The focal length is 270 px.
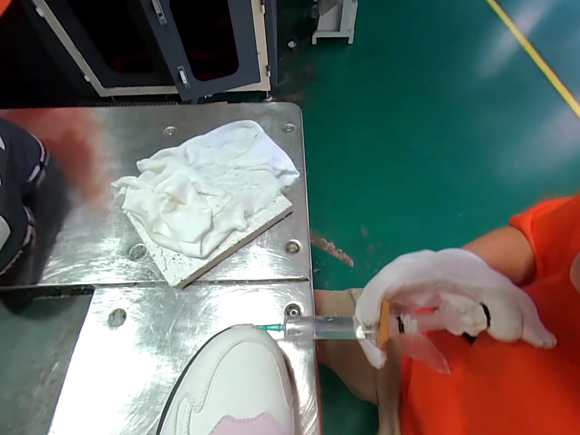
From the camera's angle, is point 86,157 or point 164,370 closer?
point 164,370

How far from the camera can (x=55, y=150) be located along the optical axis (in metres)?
0.403

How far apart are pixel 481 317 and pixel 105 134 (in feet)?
1.626

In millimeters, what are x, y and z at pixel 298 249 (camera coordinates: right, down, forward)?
(10, 37, 319)

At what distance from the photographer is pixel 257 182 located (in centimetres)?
34.0

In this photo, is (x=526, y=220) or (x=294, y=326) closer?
(x=294, y=326)

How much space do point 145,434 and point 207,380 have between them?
0.102 metres

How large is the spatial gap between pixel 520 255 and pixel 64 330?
53.2 centimetres

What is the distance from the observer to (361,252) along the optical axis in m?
1.165

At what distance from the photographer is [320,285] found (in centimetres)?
109.1

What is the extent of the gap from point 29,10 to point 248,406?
5.639ft

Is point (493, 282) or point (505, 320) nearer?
point (505, 320)

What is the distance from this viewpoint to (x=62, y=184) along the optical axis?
406mm

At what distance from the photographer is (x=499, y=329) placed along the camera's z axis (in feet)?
0.585

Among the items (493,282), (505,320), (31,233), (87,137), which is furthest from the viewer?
(87,137)

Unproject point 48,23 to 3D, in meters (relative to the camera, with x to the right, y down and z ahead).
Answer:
(-1.054, -0.849, 1.194)

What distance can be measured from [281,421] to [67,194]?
0.427m

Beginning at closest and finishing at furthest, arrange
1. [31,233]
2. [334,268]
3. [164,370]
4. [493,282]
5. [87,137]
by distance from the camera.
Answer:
[493,282], [164,370], [31,233], [87,137], [334,268]

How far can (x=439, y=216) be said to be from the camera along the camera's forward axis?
2.048 m

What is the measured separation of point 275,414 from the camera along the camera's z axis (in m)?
0.189

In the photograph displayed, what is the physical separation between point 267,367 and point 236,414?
35 millimetres

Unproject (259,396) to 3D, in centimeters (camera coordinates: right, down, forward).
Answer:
(-2.1, 12.6, 19.2)

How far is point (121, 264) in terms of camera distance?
317 mm
